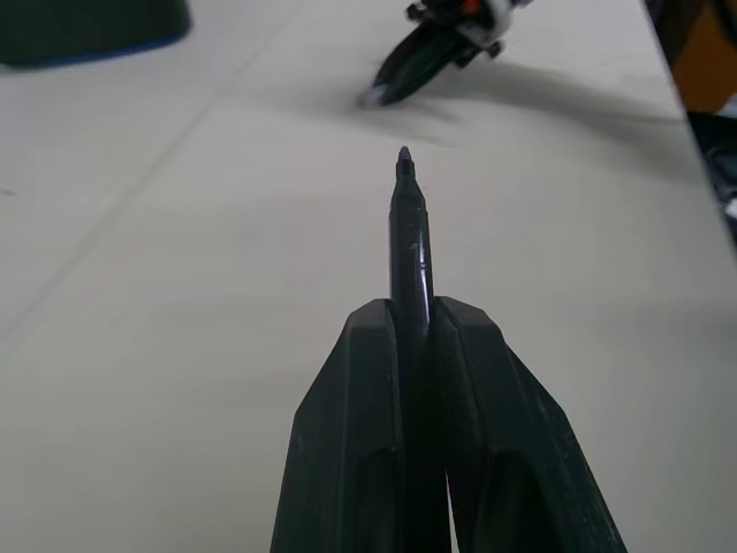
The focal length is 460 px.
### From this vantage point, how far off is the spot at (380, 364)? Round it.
7 cm.

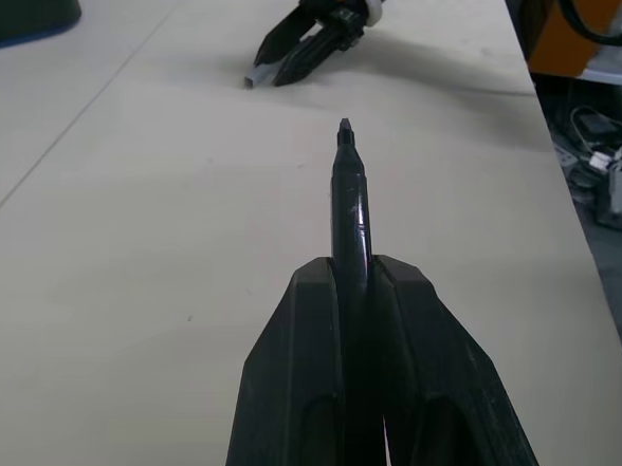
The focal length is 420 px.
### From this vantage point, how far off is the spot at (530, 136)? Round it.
33 cm.

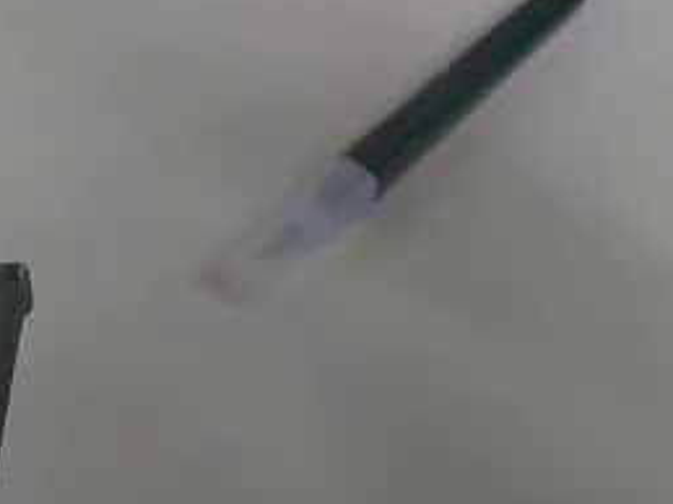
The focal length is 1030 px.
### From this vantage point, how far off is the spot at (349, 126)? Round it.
21 cm.

